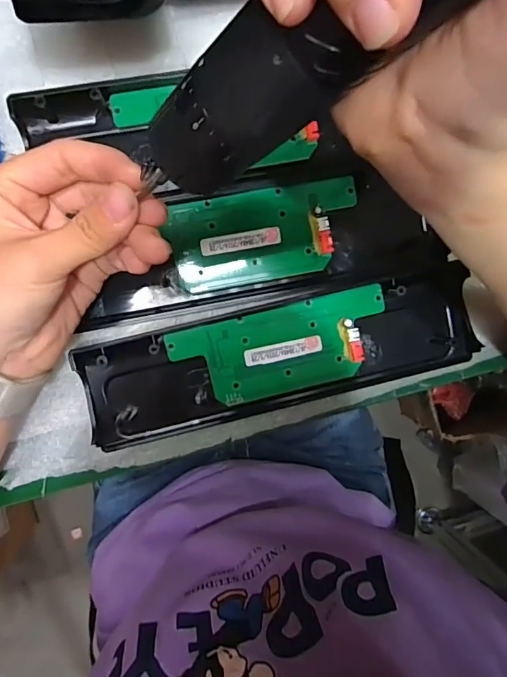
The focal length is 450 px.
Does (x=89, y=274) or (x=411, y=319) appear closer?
(x=89, y=274)

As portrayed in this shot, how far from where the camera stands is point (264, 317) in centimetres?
28.1

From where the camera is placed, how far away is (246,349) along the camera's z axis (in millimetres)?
280

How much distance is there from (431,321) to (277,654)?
22.0cm

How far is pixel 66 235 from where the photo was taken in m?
0.19

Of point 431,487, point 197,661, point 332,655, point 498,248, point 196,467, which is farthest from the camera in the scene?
point 431,487

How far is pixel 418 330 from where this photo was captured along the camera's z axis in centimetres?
30.1

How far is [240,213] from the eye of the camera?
276mm

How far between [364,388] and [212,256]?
0.437 ft

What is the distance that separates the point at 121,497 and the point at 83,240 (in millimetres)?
335

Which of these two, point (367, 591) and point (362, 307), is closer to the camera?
point (367, 591)

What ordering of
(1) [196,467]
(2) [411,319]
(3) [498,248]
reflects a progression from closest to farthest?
(3) [498,248], (2) [411,319], (1) [196,467]

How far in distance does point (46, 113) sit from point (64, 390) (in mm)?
164

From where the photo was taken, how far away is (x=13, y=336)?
0.657 ft

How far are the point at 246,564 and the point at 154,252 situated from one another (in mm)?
226

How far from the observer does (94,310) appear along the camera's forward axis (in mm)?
280

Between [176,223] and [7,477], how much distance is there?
0.633 ft

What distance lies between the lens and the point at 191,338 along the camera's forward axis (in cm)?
27.6

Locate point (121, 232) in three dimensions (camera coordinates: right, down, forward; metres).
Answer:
(-0.057, -0.046, 0.196)

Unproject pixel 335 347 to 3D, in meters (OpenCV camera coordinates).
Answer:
(0.052, 0.006, 0.284)

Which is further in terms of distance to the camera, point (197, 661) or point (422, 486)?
point (422, 486)

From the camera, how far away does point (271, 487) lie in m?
0.41

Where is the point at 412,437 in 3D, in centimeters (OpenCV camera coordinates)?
(40.2, 25.0, 114.2)
